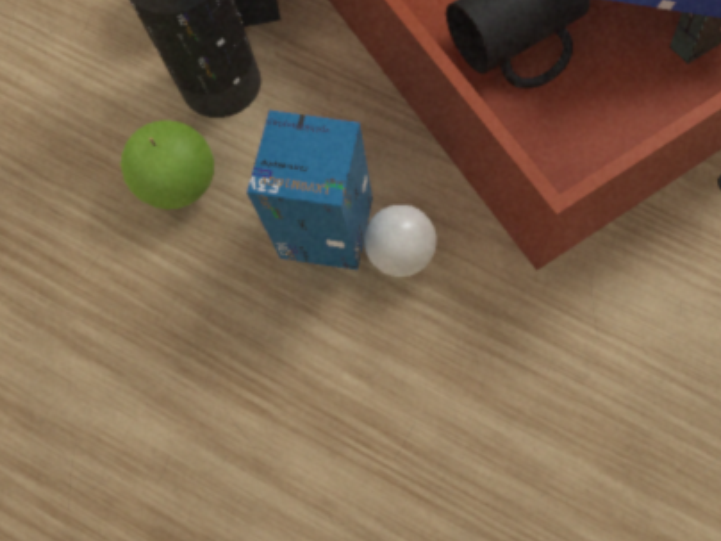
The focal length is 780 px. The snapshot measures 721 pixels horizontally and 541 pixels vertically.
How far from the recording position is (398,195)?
0.70m

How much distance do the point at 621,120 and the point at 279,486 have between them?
0.44 metres

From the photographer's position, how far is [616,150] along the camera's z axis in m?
0.70

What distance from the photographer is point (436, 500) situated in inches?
24.02

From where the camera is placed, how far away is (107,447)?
649mm

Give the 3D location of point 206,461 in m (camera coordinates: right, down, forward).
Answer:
(-0.120, 0.151, 0.638)

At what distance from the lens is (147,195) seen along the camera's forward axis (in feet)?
2.20

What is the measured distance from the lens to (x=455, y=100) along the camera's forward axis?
613 millimetres

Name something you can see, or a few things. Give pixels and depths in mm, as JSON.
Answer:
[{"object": "ball", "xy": [400, 240], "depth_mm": 625}, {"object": "mug", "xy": [520, 15], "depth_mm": 679}, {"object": "box", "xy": [313, 188], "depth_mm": 564}]

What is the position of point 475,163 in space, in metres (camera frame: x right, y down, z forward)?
(0.098, -0.090, 0.654)

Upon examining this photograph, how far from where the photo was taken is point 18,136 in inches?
29.80

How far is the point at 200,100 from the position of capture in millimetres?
721

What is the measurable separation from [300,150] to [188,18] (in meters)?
0.14

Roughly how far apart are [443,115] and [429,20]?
0.15 m
